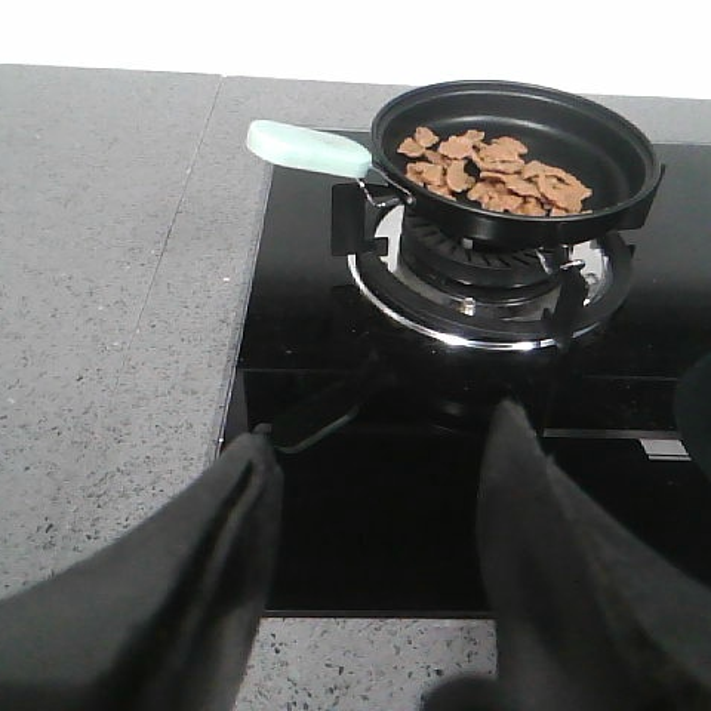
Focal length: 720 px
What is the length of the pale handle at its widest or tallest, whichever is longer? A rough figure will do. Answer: Around 6 cm long.
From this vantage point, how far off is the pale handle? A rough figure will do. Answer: Somewhere near 34 cm.
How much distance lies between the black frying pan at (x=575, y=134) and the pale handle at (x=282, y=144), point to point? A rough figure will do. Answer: I'd say 21 cm.
